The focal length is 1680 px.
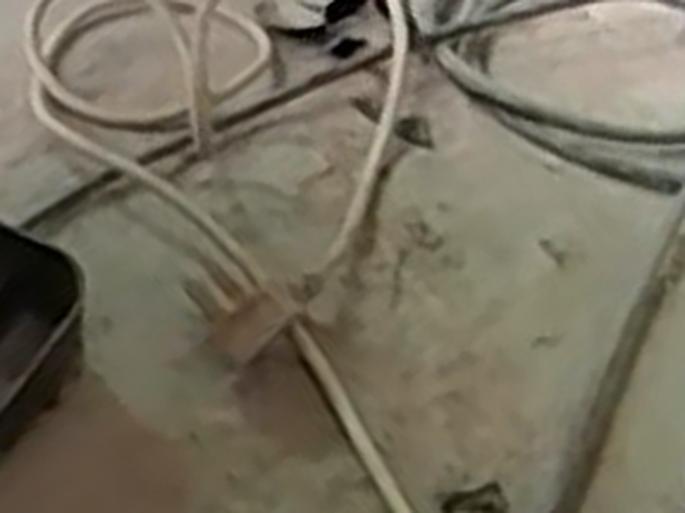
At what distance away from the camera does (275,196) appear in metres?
0.738

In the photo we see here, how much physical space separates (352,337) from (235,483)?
0.089 m

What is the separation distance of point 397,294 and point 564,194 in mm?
99

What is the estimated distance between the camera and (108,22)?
0.814 meters

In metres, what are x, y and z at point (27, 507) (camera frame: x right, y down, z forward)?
(-0.113, 0.090, 0.595)

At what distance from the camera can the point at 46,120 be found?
75.4 centimetres

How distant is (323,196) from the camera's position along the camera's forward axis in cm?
74.0

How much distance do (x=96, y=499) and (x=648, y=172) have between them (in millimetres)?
297

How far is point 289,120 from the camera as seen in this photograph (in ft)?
2.566

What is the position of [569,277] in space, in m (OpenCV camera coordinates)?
(0.091, 0.009, 0.696)

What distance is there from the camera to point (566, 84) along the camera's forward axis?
2.637ft

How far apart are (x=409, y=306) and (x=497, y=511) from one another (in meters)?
0.112

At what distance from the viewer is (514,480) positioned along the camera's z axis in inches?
24.27

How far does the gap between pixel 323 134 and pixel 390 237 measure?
8.1 cm

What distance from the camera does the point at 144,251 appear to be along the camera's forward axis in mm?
716

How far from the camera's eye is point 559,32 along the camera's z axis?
838 mm

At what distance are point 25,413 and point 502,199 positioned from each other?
0.784 ft

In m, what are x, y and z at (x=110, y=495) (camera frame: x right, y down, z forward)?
(-0.084, 0.087, 0.605)
